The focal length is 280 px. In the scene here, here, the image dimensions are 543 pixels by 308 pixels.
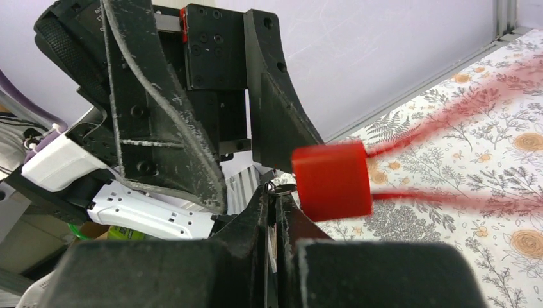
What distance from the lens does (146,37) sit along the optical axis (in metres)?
0.131

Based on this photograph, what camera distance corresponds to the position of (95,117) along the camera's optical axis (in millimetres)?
267

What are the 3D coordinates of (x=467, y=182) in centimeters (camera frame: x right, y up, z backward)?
(32.2, -4.2, -45.6)

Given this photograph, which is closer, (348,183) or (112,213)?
(348,183)

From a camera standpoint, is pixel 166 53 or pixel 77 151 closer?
pixel 166 53

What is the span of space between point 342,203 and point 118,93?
0.400 ft

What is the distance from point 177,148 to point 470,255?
0.438 meters

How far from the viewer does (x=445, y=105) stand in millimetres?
587

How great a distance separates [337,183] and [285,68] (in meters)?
0.089

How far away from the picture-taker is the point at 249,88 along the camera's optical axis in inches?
7.27

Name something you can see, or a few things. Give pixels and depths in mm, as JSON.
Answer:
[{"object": "red block", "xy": [333, 181], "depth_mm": 121}]

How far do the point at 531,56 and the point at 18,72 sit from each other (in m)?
1.033

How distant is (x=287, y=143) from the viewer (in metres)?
0.158

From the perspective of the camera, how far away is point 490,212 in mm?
409

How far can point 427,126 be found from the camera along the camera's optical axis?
0.577 metres

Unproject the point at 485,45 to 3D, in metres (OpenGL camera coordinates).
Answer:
(0.548, 0.289, -0.709)

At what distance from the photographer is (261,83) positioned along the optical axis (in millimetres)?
171

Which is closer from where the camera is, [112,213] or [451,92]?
[112,213]
